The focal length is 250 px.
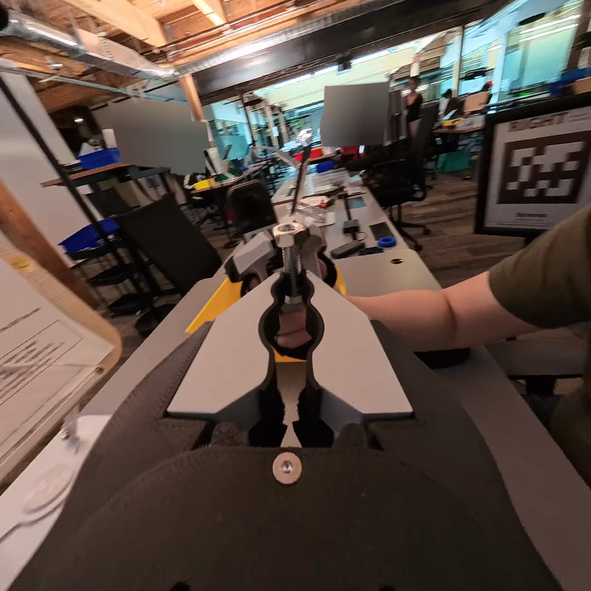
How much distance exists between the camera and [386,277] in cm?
67.2

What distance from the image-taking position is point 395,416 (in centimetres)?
6.4

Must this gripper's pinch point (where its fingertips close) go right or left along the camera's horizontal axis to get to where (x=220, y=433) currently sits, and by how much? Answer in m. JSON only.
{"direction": "left", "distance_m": 0.017}

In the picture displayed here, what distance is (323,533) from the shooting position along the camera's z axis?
0.04 meters

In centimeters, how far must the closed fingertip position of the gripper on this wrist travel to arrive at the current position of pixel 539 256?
31.8

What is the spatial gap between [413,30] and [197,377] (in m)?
7.50

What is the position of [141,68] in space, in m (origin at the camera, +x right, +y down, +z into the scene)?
(-2.632, -3.870, 4.227)

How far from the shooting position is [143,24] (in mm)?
4141

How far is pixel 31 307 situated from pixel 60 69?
6.24 meters

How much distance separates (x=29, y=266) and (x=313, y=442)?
18.46 inches

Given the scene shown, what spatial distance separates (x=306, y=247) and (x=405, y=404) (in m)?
0.12

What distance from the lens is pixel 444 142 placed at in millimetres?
4070

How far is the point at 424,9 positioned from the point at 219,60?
12.599 feet

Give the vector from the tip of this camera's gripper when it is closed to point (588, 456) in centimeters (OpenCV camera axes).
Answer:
(34.4, 20.2, 13.7)

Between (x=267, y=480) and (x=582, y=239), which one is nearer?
(x=267, y=480)

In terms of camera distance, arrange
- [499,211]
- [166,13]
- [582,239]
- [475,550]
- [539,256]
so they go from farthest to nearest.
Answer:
[166,13]
[499,211]
[539,256]
[582,239]
[475,550]

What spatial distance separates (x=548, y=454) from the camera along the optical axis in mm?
282

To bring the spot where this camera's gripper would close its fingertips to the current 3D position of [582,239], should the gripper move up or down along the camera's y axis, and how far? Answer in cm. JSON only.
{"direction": "up", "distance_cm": 4.4}

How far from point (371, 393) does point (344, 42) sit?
273.76 inches

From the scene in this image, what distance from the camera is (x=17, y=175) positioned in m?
3.75

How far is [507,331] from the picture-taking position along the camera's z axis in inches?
13.43

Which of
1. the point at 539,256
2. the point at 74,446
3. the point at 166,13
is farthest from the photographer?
the point at 166,13

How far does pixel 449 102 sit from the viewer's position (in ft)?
13.74

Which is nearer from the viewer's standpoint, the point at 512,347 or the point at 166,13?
the point at 512,347

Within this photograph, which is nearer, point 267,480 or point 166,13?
point 267,480

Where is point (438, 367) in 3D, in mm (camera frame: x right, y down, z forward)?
(234, 118, 404)

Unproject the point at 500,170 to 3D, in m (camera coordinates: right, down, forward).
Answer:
(0.528, -0.320, 0.637)
